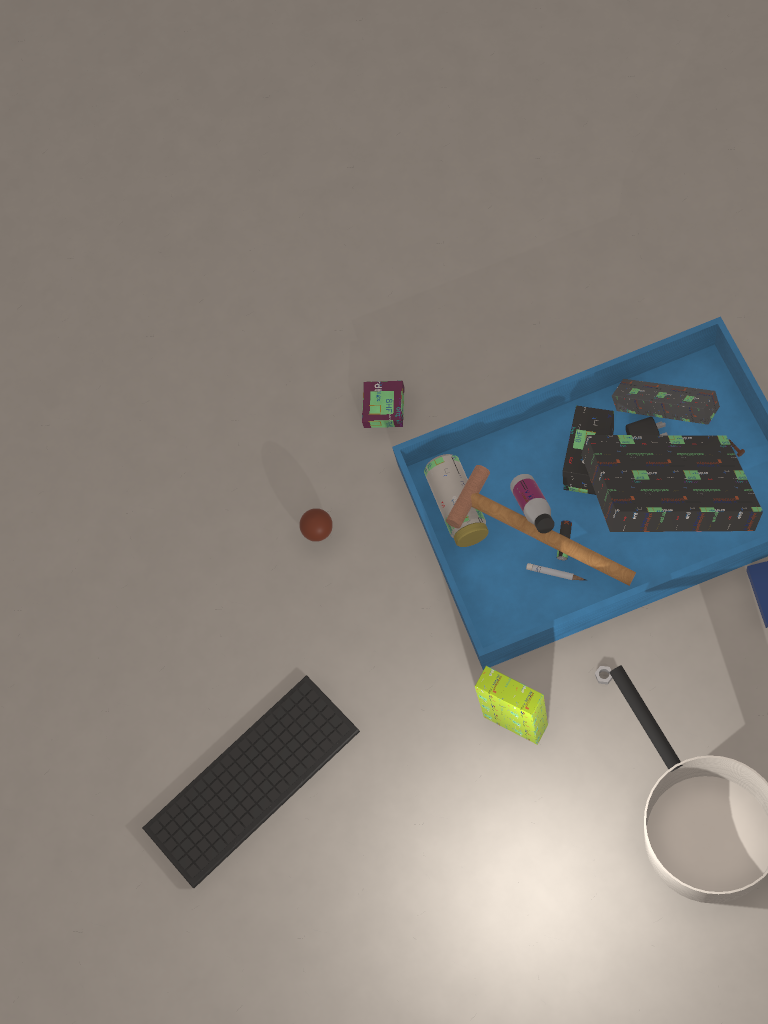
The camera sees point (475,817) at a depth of 2.27 m.
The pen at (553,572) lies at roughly 2.40 m from the camera.
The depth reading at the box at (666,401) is 2.41 m.
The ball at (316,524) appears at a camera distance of 2.45 m.
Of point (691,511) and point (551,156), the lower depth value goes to point (691,511).
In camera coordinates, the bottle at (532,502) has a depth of 2.36 m.
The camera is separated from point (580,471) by 2.39 m.
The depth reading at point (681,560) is 2.39 m.
